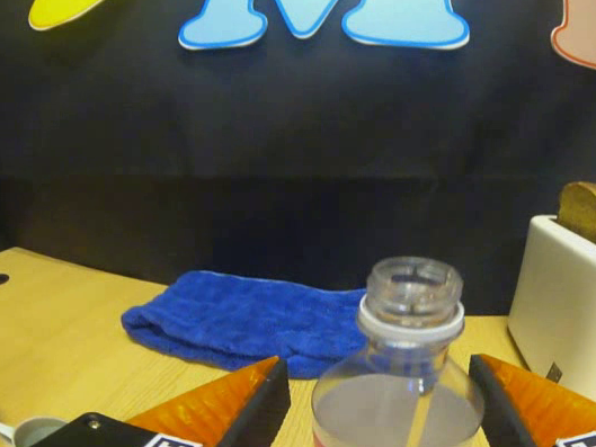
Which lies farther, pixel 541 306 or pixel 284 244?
pixel 284 244

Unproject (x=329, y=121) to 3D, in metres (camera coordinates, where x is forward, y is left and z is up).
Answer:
(0.383, -0.032, 0.129)

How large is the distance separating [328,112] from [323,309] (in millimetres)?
249

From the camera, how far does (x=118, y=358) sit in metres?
0.33

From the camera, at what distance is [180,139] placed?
0.43 metres

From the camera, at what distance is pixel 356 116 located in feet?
1.23

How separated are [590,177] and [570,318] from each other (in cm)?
24.7

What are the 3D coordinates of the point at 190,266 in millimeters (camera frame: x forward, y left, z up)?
(488, 154, -68)

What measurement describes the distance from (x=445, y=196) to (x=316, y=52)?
242 millimetres

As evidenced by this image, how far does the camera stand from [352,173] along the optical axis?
39.6 centimetres

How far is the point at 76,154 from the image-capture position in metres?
0.49

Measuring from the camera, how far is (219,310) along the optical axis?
372 mm

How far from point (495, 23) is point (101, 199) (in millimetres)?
602

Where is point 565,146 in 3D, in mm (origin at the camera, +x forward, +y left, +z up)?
(331, -314, 105)

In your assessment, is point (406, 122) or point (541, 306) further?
point (406, 122)

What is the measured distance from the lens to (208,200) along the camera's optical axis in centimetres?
44.7

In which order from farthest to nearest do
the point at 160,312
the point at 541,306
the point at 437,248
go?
the point at 437,248 → the point at 160,312 → the point at 541,306

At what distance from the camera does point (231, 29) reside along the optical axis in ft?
1.23

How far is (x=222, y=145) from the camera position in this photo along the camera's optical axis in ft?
1.38

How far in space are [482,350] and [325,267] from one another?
220 mm

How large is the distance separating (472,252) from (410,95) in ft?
0.74

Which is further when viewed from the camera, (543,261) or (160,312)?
(160,312)

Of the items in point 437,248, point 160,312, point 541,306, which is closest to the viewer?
point 541,306
